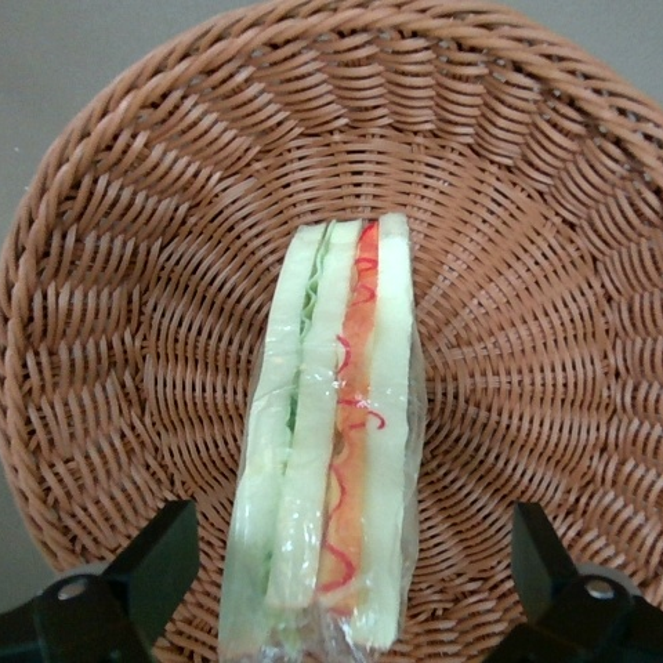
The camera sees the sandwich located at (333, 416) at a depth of 161 millimeters.
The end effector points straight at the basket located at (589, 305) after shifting 96 millimeters right and 54 millimeters up.
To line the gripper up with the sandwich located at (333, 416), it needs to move 7 millimeters left.
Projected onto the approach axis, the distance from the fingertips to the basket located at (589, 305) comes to 79 millimeters.
